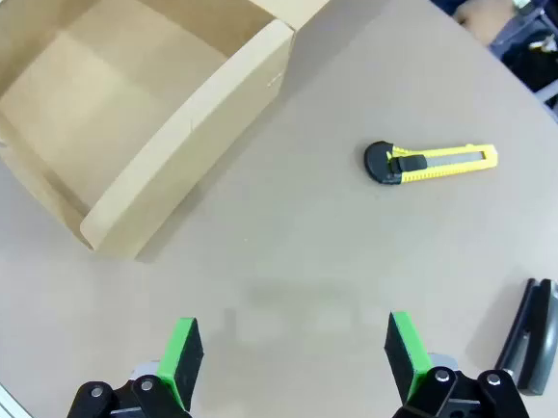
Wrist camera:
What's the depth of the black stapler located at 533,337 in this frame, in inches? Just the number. 9.6
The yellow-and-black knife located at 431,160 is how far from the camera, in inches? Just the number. 11.5
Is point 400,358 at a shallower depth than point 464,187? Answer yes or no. yes
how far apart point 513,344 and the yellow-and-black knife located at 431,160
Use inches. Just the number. 7.9
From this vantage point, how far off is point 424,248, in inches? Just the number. 11.1
